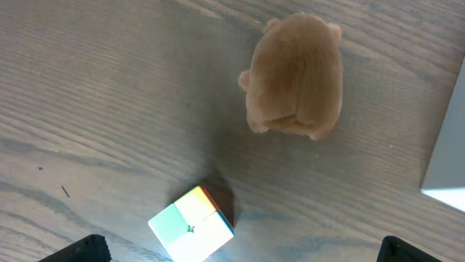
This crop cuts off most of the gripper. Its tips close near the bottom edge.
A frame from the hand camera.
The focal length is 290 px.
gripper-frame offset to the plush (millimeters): right 41, then up 21, then forward 152
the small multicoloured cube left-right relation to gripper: left
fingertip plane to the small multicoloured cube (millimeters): 102
